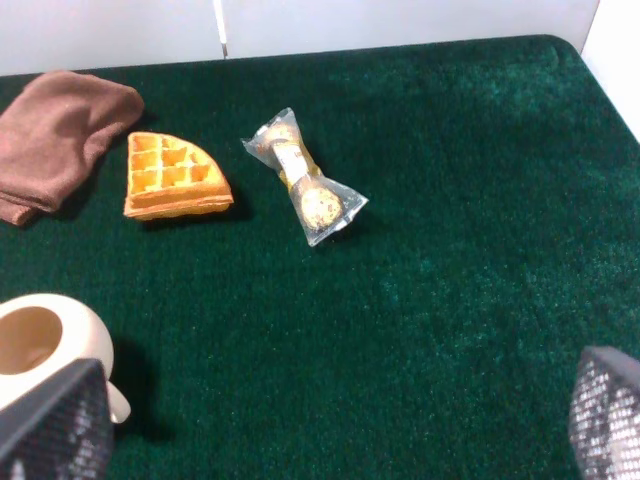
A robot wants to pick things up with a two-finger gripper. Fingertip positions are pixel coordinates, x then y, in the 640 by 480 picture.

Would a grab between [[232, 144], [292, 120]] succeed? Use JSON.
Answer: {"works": false, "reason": "slips"}

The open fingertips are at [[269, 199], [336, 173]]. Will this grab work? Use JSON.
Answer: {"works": true}

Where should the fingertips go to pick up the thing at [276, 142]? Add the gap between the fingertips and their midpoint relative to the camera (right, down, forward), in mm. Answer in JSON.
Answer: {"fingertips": [[270, 194], [329, 170]], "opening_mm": 56, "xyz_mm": [-18, -50, 517]}

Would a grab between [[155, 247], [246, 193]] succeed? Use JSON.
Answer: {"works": false, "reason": "slips"}

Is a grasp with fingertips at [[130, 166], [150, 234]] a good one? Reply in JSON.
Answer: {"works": false, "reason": "finger_hits_object"}

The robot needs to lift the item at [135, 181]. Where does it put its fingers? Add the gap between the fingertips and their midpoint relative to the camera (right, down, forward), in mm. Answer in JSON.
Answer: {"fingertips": [[121, 196], [228, 171]], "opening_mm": 90, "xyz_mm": [-124, -48, 518]}

